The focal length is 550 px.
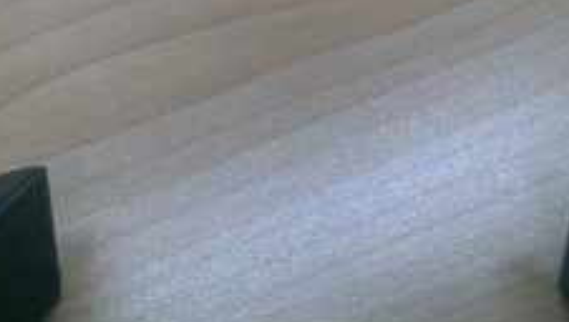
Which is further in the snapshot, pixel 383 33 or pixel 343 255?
pixel 383 33

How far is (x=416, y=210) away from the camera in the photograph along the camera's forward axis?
0.356 feet

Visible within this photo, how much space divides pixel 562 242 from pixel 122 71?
3.82 inches

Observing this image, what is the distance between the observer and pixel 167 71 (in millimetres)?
120

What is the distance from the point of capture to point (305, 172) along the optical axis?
0.364 feet

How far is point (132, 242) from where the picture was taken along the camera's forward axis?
103 mm

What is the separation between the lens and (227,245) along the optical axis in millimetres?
104

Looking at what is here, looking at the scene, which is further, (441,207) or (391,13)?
(391,13)

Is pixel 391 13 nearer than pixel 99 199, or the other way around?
pixel 99 199

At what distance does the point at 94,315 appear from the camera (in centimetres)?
9.7

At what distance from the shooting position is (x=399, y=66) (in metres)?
0.12

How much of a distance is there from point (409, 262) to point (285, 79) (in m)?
0.05

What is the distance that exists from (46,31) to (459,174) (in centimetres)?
9.7

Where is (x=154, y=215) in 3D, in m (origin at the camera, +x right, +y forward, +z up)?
(-0.025, 0.106, -0.011)

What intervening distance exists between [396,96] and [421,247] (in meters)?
0.03

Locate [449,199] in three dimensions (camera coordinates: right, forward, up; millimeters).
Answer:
(33, 110, -8)

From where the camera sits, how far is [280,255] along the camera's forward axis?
104mm

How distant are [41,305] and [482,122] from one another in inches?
3.63

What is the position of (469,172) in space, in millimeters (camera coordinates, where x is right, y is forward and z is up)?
(38, 113, -2)

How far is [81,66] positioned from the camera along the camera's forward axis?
11.9 centimetres

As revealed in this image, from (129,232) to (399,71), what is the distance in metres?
0.07
